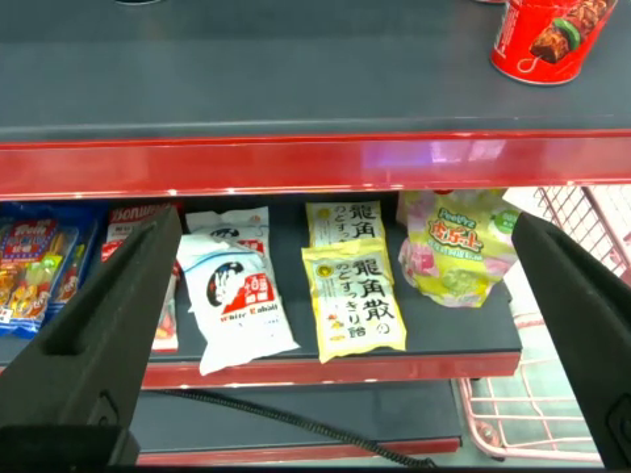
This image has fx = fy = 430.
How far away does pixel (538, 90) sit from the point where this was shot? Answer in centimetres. About 29.4 centimetres from the camera.
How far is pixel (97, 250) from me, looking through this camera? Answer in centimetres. I'd say 69.3 centimetres.
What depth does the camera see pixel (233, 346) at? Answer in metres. 0.559 metres or so.
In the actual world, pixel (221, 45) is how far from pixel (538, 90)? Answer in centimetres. Somewhere around 23.4 centimetres.
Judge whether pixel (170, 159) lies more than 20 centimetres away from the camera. Yes
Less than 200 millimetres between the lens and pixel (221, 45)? No
